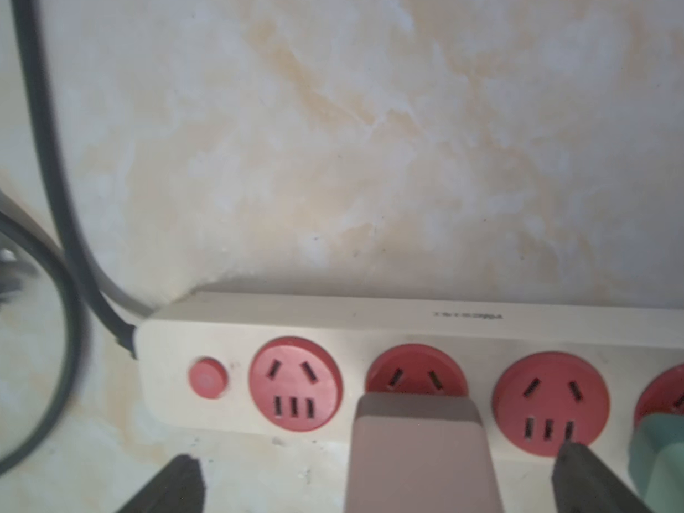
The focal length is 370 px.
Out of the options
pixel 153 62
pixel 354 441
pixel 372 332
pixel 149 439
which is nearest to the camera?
pixel 354 441

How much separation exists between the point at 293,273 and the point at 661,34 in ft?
0.523

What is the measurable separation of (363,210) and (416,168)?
2.7 cm

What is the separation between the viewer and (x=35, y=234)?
0.191 metres

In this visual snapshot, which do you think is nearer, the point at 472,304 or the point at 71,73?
the point at 472,304

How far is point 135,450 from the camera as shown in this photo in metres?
0.208

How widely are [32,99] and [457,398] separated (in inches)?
8.47

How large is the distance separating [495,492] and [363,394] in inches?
2.09

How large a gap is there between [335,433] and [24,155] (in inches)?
7.38

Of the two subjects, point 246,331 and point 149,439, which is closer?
point 246,331

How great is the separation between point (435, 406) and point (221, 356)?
0.085 meters

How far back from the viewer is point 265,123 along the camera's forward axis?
6.13 inches

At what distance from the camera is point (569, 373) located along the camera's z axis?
0.398 ft

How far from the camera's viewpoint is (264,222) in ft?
0.540

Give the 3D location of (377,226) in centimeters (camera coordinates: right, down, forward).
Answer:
(1.5, -1.2, 15.5)

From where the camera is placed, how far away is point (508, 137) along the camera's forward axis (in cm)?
13.8

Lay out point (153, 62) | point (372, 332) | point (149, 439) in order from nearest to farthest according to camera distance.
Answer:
1. point (372, 332)
2. point (153, 62)
3. point (149, 439)

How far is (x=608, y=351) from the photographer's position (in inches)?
4.66

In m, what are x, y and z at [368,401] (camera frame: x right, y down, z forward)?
(0.010, 0.047, 0.130)

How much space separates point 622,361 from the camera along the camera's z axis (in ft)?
0.387

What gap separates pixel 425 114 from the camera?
14.2cm

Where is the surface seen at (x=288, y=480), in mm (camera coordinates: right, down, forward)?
(-27, 105, 191)
